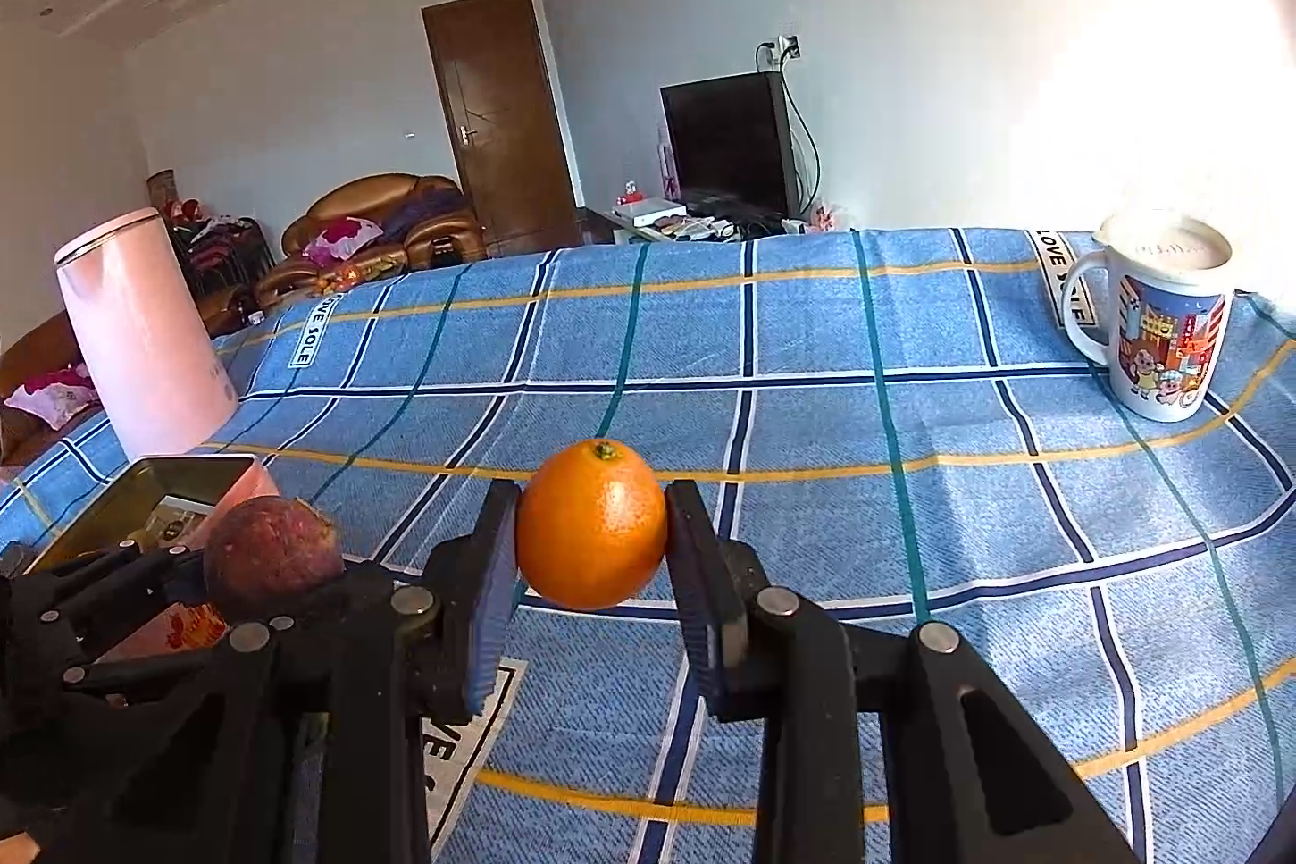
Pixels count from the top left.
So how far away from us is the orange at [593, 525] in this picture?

Looks like 10.1 centimetres.

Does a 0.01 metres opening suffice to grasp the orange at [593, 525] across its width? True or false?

false

